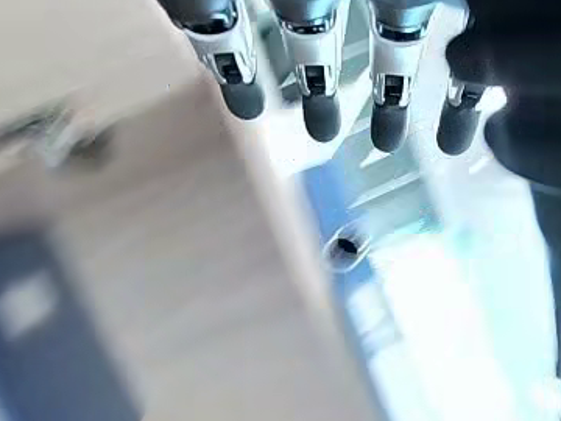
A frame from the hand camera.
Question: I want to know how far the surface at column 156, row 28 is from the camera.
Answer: That's 11.5 in.

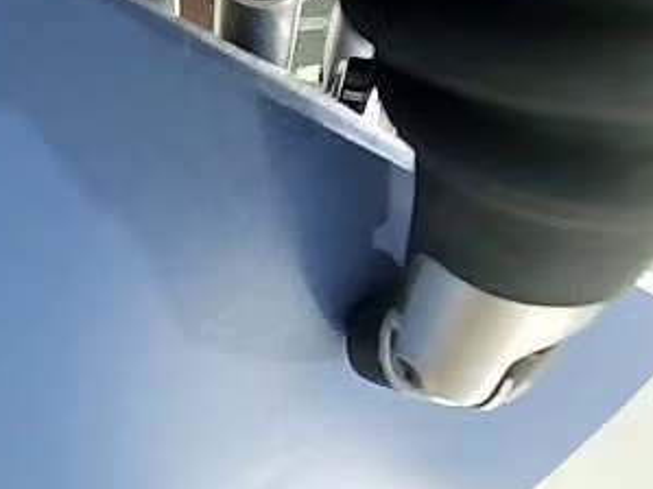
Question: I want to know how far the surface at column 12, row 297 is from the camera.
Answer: That's 3.8 in.

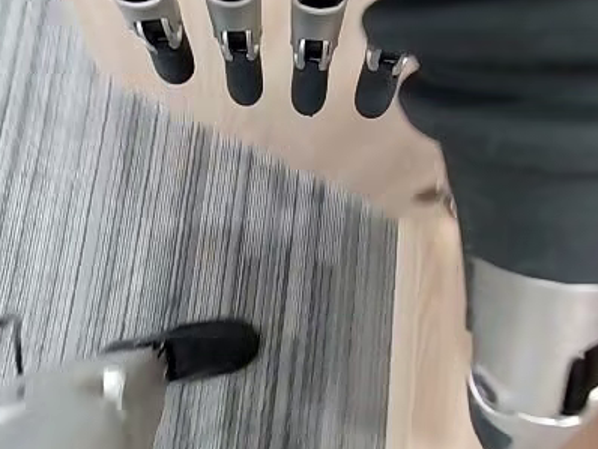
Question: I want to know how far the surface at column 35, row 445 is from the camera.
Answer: That's 6.3 in.

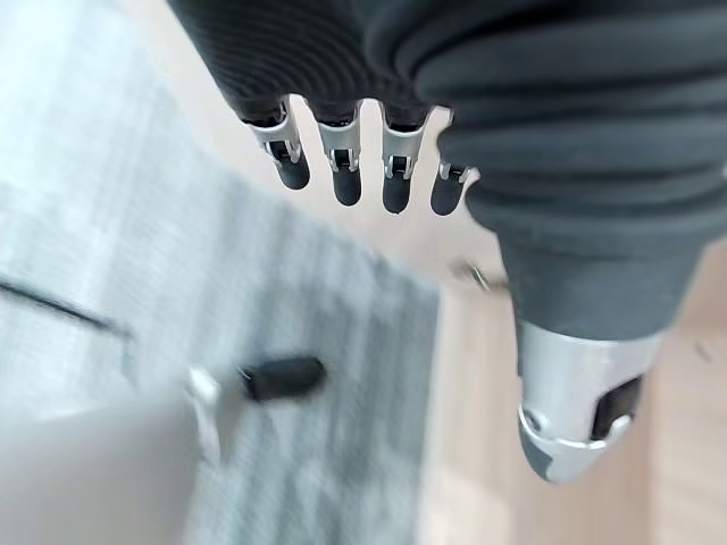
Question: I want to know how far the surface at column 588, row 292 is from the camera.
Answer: That's 2.2 in.

